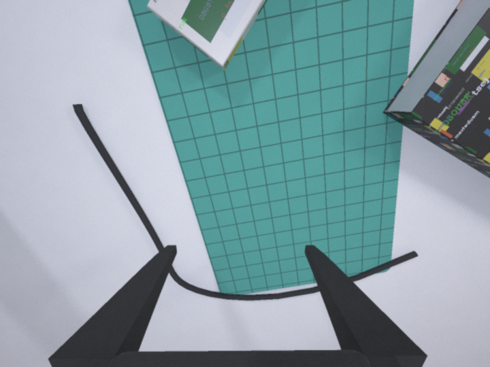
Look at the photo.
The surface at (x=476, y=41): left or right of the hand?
right
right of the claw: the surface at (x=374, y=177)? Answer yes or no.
Yes
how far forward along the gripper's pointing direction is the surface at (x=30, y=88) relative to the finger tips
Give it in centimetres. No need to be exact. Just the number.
5
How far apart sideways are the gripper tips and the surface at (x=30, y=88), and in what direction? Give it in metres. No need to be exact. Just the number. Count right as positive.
-0.17
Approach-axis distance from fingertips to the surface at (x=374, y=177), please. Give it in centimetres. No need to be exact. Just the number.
5
